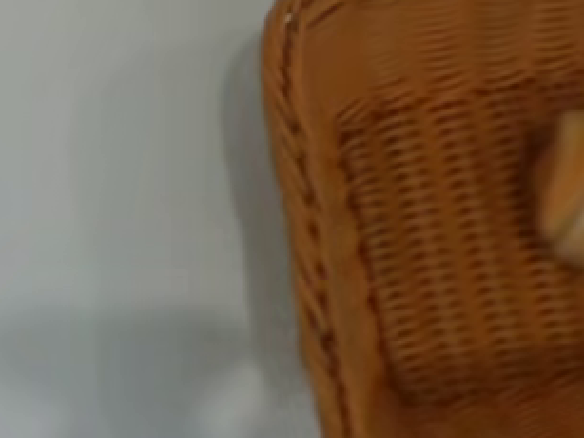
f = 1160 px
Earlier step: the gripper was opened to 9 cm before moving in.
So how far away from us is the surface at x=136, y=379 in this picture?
Estimated at 48.2cm.
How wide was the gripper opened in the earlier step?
9 cm
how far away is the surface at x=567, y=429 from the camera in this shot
About 44.5cm from the camera.
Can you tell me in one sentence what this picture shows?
A blurry close-up looking down at part of a brown wicker basket on a pale grey surface, with a light tan object partly visible at the right edge.
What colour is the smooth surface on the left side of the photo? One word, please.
Grey
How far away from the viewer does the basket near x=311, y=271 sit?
The camera is 39.8cm from the basket near x=311, y=271.
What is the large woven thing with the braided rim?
It is a wicker basket.
